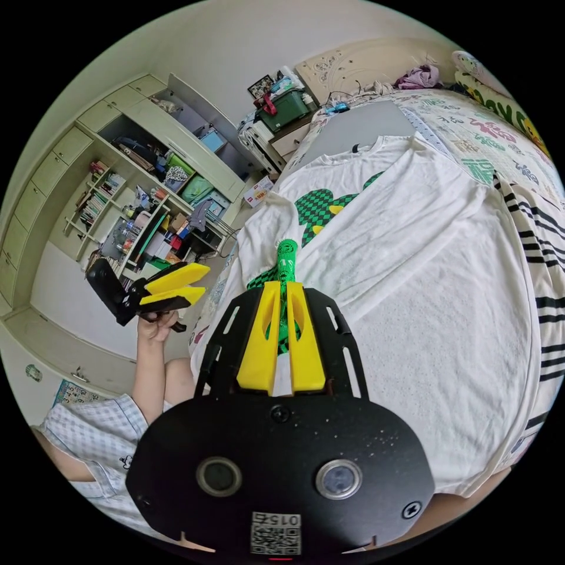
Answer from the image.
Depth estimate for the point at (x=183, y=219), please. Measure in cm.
The camera is 207.0 centimeters from the point at (x=183, y=219).

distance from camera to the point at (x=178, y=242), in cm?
230.7 centimeters, roughly.

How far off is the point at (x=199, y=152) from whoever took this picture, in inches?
It's about 75.2 inches away.

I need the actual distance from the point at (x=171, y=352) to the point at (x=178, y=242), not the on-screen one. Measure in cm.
That's roughly 171.7 centimeters.

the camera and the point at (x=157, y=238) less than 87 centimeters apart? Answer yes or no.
No.

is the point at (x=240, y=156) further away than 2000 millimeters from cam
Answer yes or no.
Yes.

